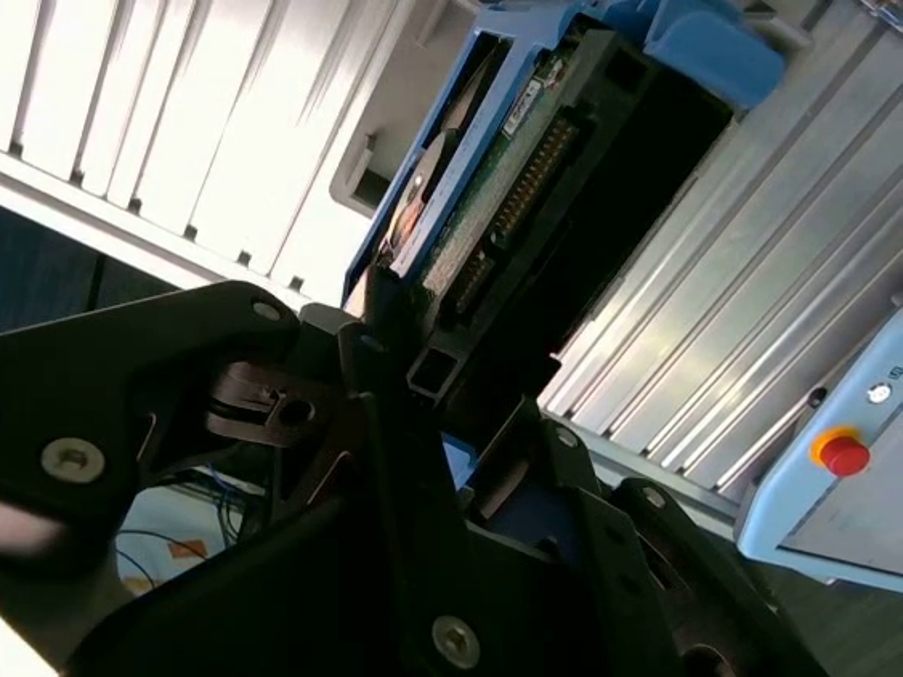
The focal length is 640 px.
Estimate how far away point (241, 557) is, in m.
0.071
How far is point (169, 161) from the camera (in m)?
0.411
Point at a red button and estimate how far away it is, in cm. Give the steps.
Position in the image: (844, 456)
Opposite edges: (830, 471), (858, 442)
Span in pixels = sqrt((858 - 830)^2 + (471 - 442)^2) = 40 px
True span: about 2.7 cm
Distance = focal length * true span / span in pixels = 640 * 2.7 / 40 = 43.2 cm
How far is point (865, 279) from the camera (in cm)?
44.7
